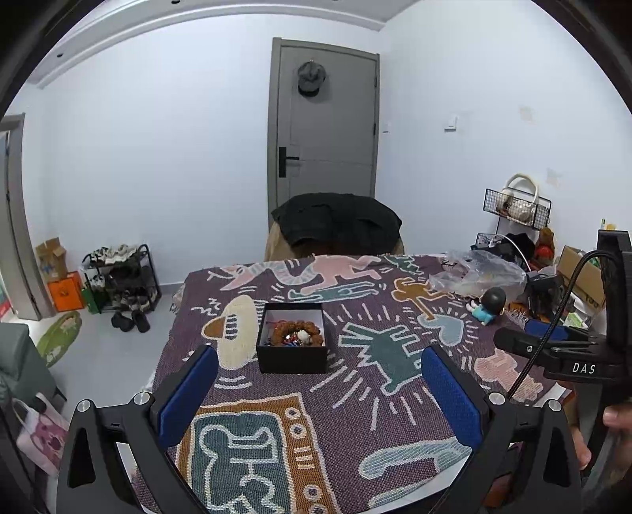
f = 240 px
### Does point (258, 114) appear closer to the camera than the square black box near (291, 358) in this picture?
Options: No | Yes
No

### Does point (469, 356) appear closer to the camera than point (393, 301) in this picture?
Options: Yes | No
Yes

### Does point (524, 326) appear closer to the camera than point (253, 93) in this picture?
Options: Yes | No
Yes

